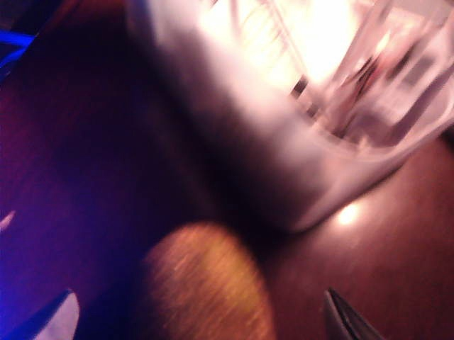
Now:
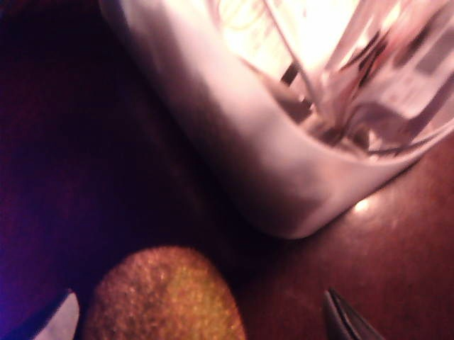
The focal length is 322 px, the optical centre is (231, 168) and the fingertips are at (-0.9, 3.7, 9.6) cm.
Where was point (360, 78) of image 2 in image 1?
[357, 93]
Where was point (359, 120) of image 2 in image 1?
[355, 125]
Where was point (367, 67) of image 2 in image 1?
[362, 84]
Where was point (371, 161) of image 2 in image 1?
[365, 157]
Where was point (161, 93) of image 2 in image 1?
[182, 102]
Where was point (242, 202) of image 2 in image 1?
[253, 197]
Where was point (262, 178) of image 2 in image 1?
[275, 173]
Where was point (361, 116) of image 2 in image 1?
[356, 122]
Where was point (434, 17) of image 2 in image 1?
[413, 46]
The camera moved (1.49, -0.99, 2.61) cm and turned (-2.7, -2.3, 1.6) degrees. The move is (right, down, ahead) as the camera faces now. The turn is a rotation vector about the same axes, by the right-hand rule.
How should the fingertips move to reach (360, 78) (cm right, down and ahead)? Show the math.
Match in image 1: (357, 93)
Lens distortion: small
With the camera's turn undone = (357, 93) rotated by (2.7, 2.3, -1.6) degrees = (371, 72)
Disparity in x = 371 - 360 = 11 px
Pixels from centre = 371 - 231 = 140 px
Depth = (focal length * move right - pixels from centre * move ahead) / disparity = (322 * 1.49 - 140 * 2.61) / 11 = (479.78 - 365.4) / 11 = 114.38 / 11 = 10.4 cm
Right of the camera = (x - centre x) * depth / focal length = (360 - 231) * 10.4 / 322 = 4.2 cm
Down from the camera = (y - centre y) * depth / focal length = (78 - 168) * 10.4 / 322 = -2.9 cm
From the fingertips = (right, down, depth) - fingertips = (4.2, -2.9, 10.4) - (-0.9, 3.7, 9.6) = (5.1, -6.6, 0.8) cm
Would closing now pinch that exact spot? no
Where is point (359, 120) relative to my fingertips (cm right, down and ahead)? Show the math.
Match in image 1: (355, 125)
Lens distortion: small
With the camera's turn undone = (355, 125) rotated by (2.7, 2.3, -1.6) degrees = (370, 105)
Disparity in y = 105 - 120 = -15 px
Pixels from centre = 105 - 168 = -63 px
Depth = (focal length * move down - pixels from centre * move ahead) / disparity = (322 * (-0.99) - (-63) * 2.61) / (-15) = (-318.78 - (-164.43)) / (-15) = -154.35 / (-15) = 10.3 cm
Right of the camera = (x - centre x) * depth / focal length = (359 - 231) * 10.3 / 322 = 4.1 cm
Down from the camera = (y - centre y) * depth / focal length = (120 - 168) * 10.3 / 322 = -1.5 cm
From the fingertips = (right, down, depth) - fingertips = (4.1, -1.5, 10.3) - (-0.9, 3.7, 9.6) = (5.0, -5.2, 0.7) cm
Would closing now pinch that exact spot? no
